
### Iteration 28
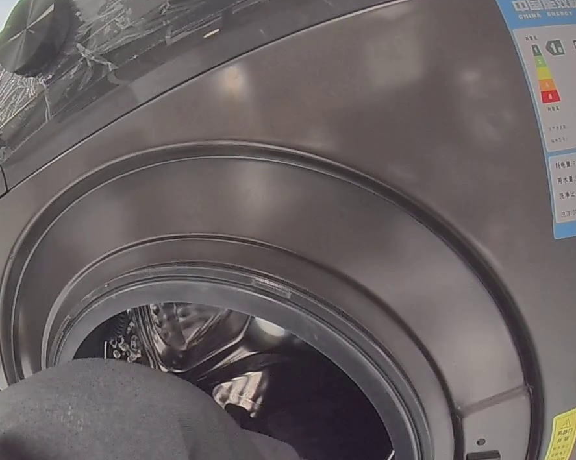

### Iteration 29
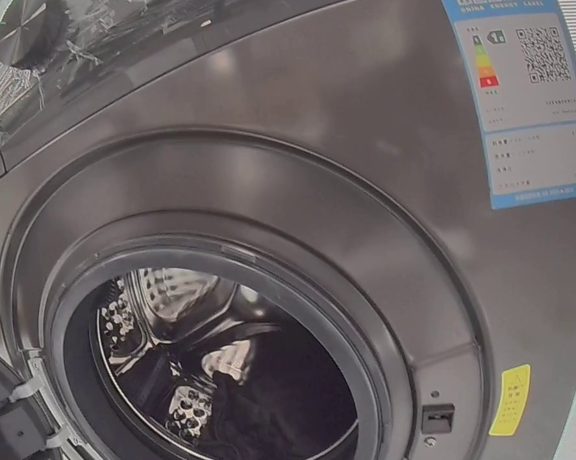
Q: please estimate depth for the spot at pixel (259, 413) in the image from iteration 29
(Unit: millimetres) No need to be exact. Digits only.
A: 407
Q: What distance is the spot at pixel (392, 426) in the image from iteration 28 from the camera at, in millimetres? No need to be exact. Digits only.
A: 187
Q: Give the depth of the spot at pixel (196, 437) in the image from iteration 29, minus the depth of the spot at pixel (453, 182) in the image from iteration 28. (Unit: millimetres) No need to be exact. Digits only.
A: 240
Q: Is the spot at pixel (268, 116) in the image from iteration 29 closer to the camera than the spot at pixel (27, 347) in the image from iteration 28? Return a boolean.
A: True
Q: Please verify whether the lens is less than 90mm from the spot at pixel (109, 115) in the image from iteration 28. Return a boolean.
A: False
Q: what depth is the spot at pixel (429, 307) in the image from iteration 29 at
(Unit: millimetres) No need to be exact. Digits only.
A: 200
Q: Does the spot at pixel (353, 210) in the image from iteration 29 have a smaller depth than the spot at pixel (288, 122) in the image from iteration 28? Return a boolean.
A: False
